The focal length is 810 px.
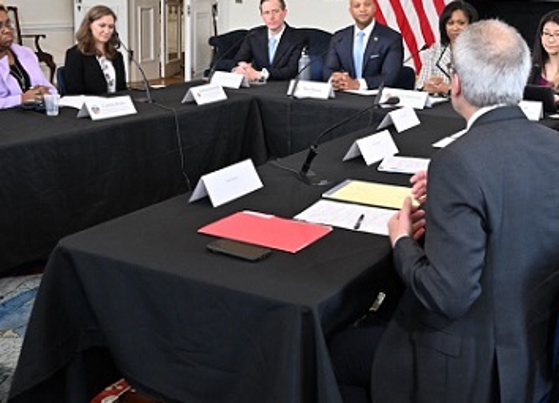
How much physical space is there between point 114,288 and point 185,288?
0.63ft

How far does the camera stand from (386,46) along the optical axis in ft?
16.1

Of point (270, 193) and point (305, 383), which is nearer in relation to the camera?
point (305, 383)

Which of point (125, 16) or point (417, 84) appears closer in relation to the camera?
point (417, 84)

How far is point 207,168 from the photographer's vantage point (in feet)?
13.7

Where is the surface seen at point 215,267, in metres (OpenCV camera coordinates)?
(-0.14, 0.14, 1.71)

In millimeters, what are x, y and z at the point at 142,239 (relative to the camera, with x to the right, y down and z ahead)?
(-317, 88, 1871)

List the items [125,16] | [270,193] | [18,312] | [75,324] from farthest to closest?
[125,16] → [18,312] → [270,193] → [75,324]

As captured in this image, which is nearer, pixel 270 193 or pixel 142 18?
pixel 270 193

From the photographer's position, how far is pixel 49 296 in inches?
70.1

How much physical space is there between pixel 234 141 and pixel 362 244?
250 cm

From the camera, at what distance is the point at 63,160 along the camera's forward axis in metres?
3.25

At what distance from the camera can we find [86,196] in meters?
3.43

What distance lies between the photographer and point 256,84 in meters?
4.83

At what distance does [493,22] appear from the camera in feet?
5.56

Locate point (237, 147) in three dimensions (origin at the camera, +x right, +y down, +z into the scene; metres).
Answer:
(-0.23, -0.29, 4.37)

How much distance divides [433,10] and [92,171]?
4315 millimetres

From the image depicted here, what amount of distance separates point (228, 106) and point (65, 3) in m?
5.43

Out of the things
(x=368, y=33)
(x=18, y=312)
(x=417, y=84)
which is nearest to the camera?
(x=18, y=312)

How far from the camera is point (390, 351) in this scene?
1.65 m

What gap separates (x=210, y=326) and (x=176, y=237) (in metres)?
0.30

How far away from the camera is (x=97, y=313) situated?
5.89 ft

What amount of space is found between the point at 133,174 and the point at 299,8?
509 cm
